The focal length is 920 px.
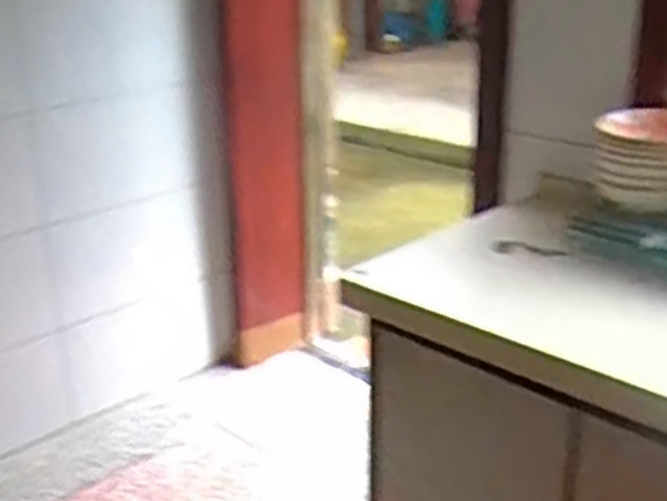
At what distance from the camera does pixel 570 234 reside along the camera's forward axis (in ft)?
5.423

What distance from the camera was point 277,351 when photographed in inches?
114.62

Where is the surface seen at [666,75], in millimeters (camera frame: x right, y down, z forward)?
(598, -315, 1687)

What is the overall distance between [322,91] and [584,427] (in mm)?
1717

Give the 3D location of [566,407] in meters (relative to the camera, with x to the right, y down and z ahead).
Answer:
(0.360, 0.243, 1.436)

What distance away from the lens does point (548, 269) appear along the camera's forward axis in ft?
5.360

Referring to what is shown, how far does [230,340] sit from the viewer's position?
2896 mm

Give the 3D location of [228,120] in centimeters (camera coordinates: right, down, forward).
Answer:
(-29.7, -36.8, 258.2)

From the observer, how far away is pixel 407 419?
68.68 inches

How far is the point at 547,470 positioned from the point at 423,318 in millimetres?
326

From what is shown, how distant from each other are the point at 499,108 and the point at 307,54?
93.0 cm

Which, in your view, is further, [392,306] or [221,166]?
[221,166]

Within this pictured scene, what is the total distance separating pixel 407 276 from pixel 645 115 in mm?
517

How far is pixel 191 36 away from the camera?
241.6 cm

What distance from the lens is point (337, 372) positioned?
9.137 ft

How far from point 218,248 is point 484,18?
109.5cm

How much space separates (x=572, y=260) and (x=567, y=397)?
30.1 cm

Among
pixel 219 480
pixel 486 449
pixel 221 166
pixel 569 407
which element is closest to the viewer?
pixel 569 407

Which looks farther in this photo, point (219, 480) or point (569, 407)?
point (219, 480)

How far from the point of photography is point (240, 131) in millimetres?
2655

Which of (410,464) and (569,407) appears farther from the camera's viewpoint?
(410,464)

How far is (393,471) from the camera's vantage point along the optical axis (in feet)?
5.891

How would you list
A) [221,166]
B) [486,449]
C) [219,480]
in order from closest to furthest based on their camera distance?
1. [486,449]
2. [219,480]
3. [221,166]
